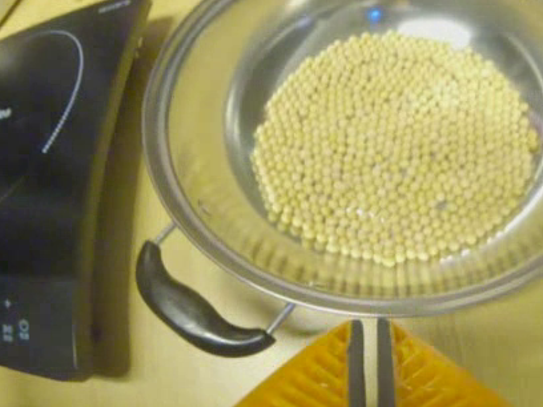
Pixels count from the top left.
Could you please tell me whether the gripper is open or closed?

The gripper is nearly closed, with only a narrow gap between its fingers.

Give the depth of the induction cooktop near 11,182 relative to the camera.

11 inches

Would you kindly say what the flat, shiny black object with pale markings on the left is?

An induction cooktop

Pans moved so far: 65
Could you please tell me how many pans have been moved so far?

65 pans

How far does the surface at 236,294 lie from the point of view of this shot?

10 inches

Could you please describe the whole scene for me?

A shiny metal pan with a black handle sits on a pale wood-coloured surface, holding a layer of small, round, pale yellow beans. A black induction cooktop is to its left. Orange gripper fingers with dark inner edges reach in from the bottom.

